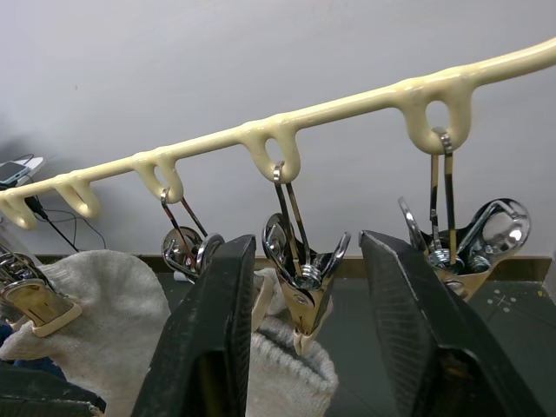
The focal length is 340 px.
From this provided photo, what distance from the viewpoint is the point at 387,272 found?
8.3cm

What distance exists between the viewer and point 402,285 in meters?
0.074

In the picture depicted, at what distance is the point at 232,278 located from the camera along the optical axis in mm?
74

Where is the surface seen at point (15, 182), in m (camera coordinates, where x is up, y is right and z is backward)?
(0.059, -0.690, -0.876)

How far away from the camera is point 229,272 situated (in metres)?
0.076

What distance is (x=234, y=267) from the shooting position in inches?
3.08

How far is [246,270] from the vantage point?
0.082 metres

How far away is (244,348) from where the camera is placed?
0.073 meters

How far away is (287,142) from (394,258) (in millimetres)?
68

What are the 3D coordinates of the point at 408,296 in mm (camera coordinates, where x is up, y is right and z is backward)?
(-19, 27, -70)

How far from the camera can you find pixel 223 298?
69mm

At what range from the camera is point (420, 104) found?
11.3 cm

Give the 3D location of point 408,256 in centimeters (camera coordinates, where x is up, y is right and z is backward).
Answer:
(-1.2, 3.0, -7.9)
